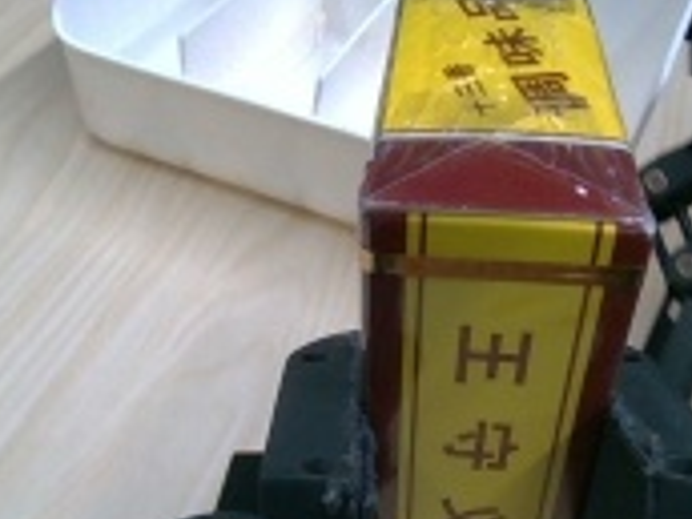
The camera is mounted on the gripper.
Query: Estimate the distance from the camera to pixel column 549, row 480.
Result: 8.6 centimeters or so.
Query: Work out whether pixel column 561, row 195 or pixel column 34, row 384 is the more distant one.
Result: Pixel column 34, row 384 lies farther out.
Query: So how far away from us is pixel column 179, row 150 in this picture?
Result: 35.9 centimeters or so.
Query: Need depth of pixel column 504, row 331 from the camera.
Result: The camera is 7.8 centimeters from pixel column 504, row 331.
Query: Can you measure pixel column 504, row 331 to pixel column 500, row 460?
Result: About 1.6 centimeters, straight-line.
Query: Give me the range from the camera to pixel column 500, row 460.
Result: Looks like 8.5 centimeters.
Query: From this vantage point, how far off is pixel column 255, row 412?
Result: 28.3 centimeters.
